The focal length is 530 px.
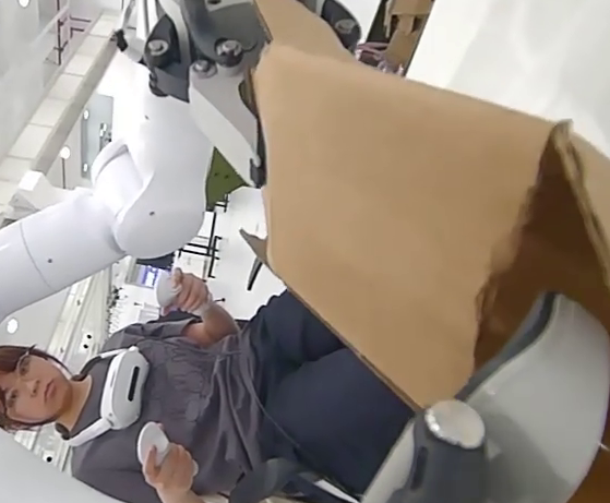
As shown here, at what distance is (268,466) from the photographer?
81.0 centimetres

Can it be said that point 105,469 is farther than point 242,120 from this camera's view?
Yes

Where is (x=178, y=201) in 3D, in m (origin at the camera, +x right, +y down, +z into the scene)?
(-0.128, -0.052, 0.498)

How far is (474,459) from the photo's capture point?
0.078 metres

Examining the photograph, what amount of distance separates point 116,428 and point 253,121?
2.914 feet

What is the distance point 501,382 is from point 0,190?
6449 mm

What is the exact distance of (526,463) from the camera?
8.1 centimetres

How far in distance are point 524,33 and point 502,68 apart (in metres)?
0.029

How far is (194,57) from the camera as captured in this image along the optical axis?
20.1 cm

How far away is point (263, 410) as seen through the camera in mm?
919

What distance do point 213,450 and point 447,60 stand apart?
762mm

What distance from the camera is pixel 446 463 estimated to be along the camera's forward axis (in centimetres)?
7.7

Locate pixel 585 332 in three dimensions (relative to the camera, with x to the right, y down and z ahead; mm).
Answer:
(45, 13, 95)

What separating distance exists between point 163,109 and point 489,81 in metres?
0.259

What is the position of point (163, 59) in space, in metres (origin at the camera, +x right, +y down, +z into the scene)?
(-0.056, -0.076, 0.196)

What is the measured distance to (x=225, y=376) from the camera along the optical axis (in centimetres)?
99.5

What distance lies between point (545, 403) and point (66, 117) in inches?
270.58

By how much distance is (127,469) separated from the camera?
2.941ft

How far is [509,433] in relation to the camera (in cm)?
8.3
